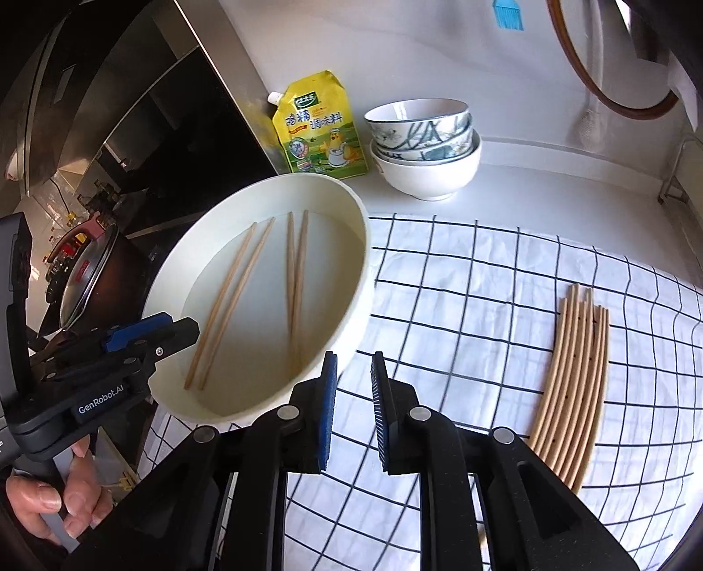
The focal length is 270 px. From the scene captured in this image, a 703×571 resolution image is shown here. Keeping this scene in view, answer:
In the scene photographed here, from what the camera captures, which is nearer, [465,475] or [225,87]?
[465,475]

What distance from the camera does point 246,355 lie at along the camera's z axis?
0.251m

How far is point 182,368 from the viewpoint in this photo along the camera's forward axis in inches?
10.47

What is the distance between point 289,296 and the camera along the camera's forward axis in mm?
270

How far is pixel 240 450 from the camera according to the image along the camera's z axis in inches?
2.58

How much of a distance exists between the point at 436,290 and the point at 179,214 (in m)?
0.564

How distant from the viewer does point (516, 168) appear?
0.312 m

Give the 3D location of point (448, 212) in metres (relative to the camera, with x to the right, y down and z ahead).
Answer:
(0.117, -0.106, 0.305)

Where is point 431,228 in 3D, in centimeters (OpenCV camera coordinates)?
(8.5, -7.7, 27.9)

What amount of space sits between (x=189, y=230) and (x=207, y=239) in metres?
0.031

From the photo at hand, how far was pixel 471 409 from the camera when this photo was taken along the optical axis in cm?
19.1

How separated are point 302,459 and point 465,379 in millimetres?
179

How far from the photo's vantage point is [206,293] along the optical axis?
1.045ft

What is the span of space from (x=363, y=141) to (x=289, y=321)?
0.939 ft

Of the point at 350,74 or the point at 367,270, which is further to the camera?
the point at 350,74

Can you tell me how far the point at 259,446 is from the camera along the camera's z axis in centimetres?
6.1

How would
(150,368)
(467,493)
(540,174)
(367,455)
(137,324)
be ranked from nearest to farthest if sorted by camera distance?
(467,493) → (150,368) → (137,324) → (367,455) → (540,174)
